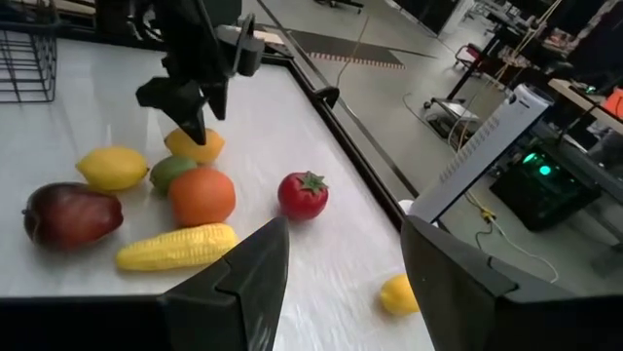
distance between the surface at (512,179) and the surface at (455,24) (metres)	3.8
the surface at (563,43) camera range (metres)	2.7
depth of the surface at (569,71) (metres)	2.6
